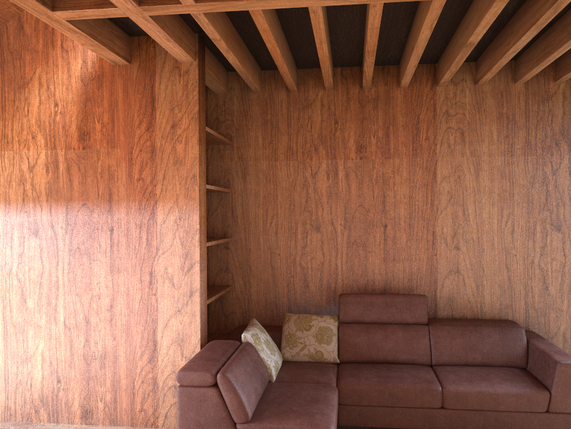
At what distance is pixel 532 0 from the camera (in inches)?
99.4

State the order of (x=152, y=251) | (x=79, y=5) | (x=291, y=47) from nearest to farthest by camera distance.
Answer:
(x=79, y=5)
(x=152, y=251)
(x=291, y=47)

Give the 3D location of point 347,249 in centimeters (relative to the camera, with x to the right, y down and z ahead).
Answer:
(42, 25, 381)

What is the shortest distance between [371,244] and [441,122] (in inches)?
41.7

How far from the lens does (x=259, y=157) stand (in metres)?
3.88

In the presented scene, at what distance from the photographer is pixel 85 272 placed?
3.16 metres

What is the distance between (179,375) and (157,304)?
27.8 inches

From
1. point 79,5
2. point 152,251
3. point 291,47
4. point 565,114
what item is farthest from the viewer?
point 565,114

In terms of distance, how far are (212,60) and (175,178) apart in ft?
3.11

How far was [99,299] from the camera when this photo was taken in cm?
316

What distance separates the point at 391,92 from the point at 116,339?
8.58ft

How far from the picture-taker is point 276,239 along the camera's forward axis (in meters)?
3.87

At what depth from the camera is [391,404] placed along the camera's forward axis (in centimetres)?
299

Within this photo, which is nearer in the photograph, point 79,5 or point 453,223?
point 79,5

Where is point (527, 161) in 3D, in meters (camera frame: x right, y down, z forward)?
(1.73, -0.41, 3.65)

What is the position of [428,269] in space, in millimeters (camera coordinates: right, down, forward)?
(1020, 394, 3738)

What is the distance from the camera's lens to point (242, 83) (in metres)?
3.89

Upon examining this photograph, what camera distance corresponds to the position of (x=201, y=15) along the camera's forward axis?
236 centimetres

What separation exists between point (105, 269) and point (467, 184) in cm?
262

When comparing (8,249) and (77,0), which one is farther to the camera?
(8,249)

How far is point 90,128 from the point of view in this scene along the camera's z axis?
315 cm

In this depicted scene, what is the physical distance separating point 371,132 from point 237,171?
1.08 m

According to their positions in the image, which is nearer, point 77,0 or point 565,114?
point 77,0
